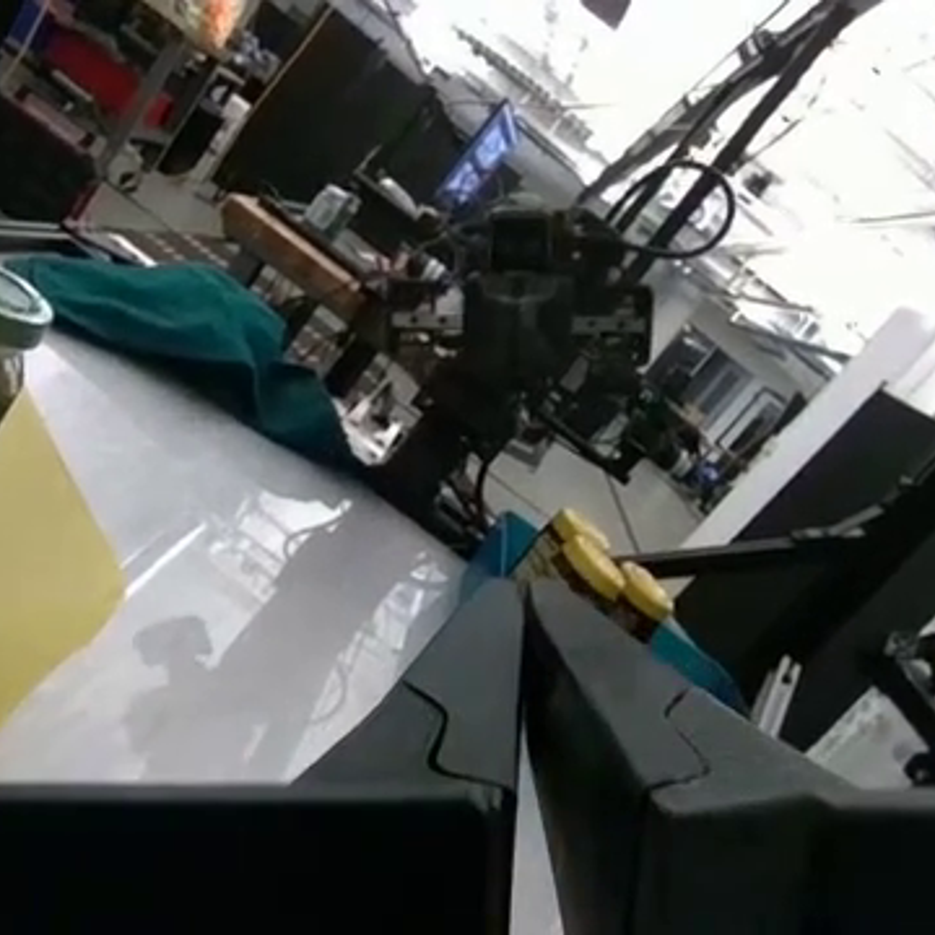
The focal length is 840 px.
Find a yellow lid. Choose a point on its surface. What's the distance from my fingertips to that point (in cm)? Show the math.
Where the fingertips would meet: pixel (527, 622), depth ≈ 11.0 cm
Yellow lid: pixel (585, 559), depth ≈ 57.9 cm
Forward = object depth - fingertip depth = 57.9 - 11.0 = 46.9 cm
Right of the fingertips ≈ 8.3 cm
Down from the fingertips ≈ 3.9 cm
Total distance = √(forward² + right² + down²) = √(46.9² + 8.3² + 3.9²) = 47.8 cm
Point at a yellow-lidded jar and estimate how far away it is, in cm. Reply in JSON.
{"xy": [642, 609], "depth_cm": 60.9}
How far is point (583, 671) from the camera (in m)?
0.078
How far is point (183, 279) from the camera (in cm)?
70.3
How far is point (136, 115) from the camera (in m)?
4.569
